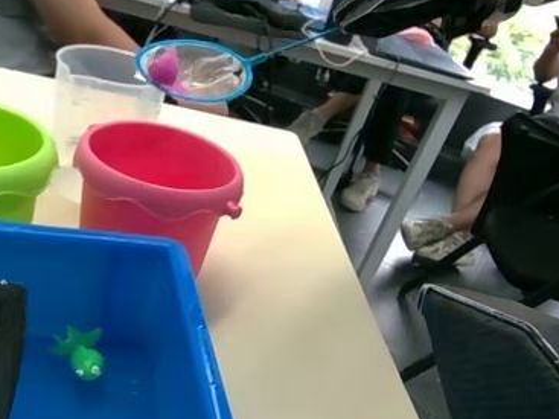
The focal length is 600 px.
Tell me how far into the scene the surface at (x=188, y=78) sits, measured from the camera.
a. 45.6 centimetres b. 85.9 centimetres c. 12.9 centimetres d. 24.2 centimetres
a. 45.6 centimetres

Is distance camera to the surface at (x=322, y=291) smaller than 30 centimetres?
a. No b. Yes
a. No

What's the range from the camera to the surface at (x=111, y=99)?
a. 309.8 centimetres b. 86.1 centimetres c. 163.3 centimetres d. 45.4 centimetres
d. 45.4 centimetres

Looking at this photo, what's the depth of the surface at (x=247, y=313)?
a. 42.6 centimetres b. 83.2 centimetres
a. 42.6 centimetres

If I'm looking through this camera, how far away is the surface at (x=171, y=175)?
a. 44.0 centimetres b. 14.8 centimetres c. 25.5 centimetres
a. 44.0 centimetres

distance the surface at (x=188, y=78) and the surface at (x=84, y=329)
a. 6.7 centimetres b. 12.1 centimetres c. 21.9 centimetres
c. 21.9 centimetres

